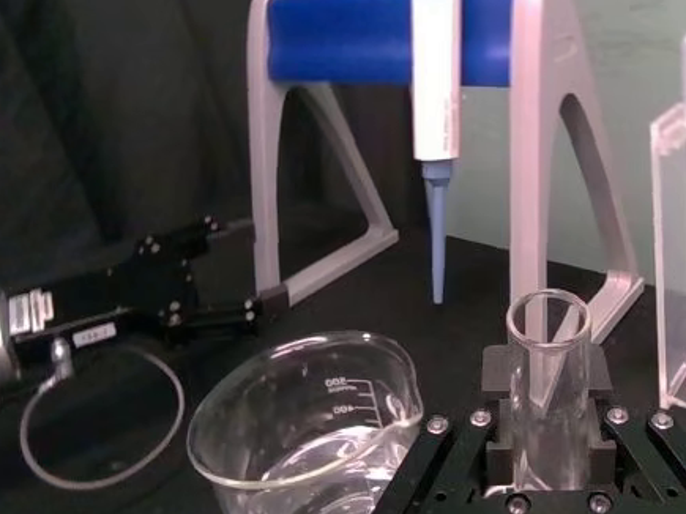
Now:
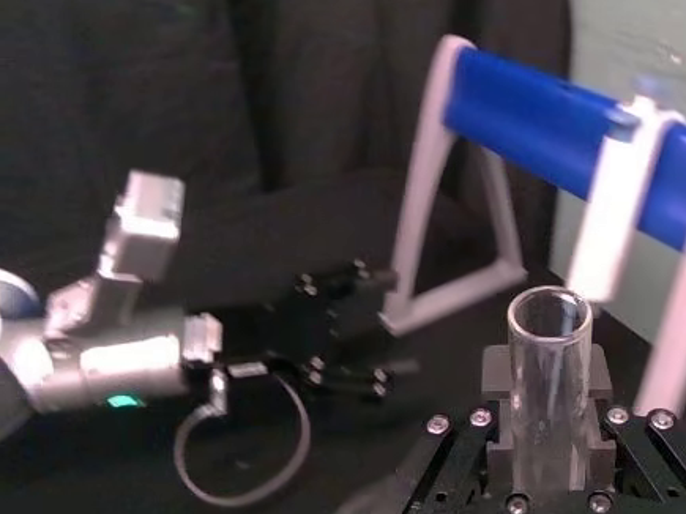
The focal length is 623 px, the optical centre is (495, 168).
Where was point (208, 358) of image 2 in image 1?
[39, 327]
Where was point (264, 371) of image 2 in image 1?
[114, 332]
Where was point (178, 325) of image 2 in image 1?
[1, 306]
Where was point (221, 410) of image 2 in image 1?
[66, 375]
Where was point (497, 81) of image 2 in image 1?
[310, 12]
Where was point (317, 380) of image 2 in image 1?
[178, 322]
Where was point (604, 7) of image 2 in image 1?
out of view
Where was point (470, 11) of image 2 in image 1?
hidden
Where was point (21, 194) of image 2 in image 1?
out of view
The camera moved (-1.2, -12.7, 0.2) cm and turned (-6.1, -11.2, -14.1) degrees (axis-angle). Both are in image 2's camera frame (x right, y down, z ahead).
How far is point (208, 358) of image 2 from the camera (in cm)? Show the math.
Same point in image 1: (39, 327)
Lens distortion: small
Corrected for the turn = (39, 327) rotated by (6.1, 11.2, 14.1) degrees = (194, 158)
Shift in y = 158 - 358 = -200 px
Pixels from centre = 158 - 168 = -10 px
Depth = (focal length × move down - pixels from centre × move ahead) / shift = (623 × (-12.7) - (-10) × 0.2) / (-200) = (-7912.1 - (-2)) / (-200) = -7910.1 / (-200) = 39.6 cm
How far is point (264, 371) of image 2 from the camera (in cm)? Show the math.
Same point in image 1: (114, 332)
Lens distortion: small
Corrected for the turn = (114, 332) rotated by (6.1, 11.2, 14.1) degrees = (251, 179)
Shift in y = 179 - 371 = -192 px
Pixels from centre = 179 - 168 = 11 px
Depth = (focal length × move down - pixels from centre × move ahead) / shift = (623 × (-12.7) - 11 × 0.2) / (-192) = (-7912.1 - 2.2) / (-192) = -7914.3 / (-192) = 41.2 cm
